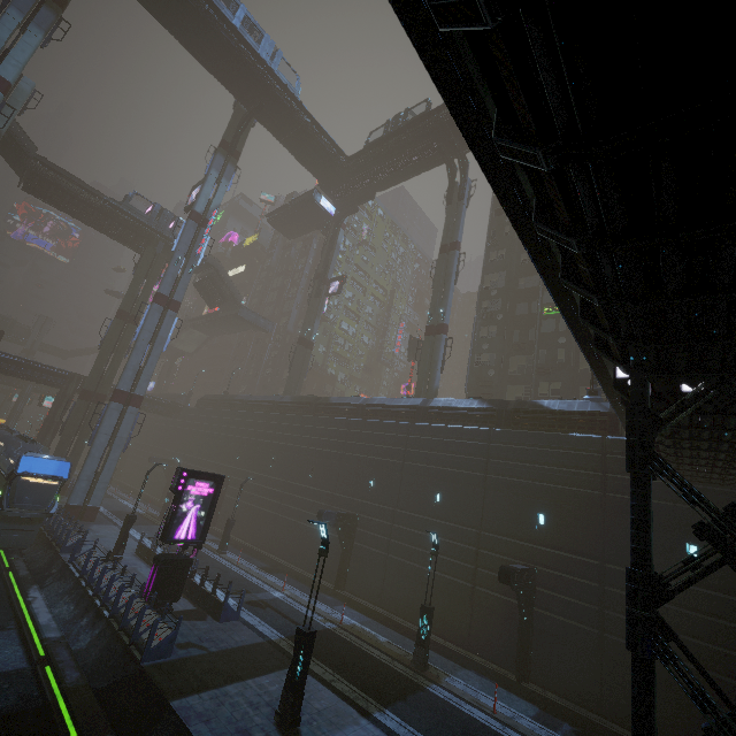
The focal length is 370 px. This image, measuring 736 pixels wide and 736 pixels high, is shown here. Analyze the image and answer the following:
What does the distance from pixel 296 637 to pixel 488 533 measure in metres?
13.1

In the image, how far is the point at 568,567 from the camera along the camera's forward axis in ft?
58.6

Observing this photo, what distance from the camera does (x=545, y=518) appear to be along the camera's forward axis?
19406 millimetres

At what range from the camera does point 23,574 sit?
17.8 metres

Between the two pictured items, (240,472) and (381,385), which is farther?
(381,385)

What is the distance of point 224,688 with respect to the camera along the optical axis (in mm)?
11961

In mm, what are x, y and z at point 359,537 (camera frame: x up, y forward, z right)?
(-11927, 25875, -606)

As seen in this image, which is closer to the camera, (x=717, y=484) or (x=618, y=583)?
(x=717, y=484)

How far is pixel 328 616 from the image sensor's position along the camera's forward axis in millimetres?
19812

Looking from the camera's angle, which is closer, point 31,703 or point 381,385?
point 31,703

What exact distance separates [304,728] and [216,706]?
8.84ft

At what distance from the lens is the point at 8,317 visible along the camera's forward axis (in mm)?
77562

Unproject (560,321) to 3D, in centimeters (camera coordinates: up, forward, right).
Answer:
(413, 3266, 1709)

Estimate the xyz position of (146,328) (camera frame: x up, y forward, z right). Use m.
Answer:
(3.41, 31.66, -19.04)

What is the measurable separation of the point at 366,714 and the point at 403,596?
11005mm

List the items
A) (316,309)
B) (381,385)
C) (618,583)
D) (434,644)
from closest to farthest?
1. (618,583)
2. (434,644)
3. (316,309)
4. (381,385)

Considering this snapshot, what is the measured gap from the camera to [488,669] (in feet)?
57.9

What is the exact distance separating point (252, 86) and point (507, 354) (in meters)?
36.3

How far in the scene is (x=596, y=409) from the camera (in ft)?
65.8

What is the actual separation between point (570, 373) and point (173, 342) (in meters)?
63.7

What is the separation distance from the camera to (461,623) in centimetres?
2009

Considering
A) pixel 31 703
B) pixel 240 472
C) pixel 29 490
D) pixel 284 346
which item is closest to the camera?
pixel 31 703

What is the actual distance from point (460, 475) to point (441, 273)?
814 inches
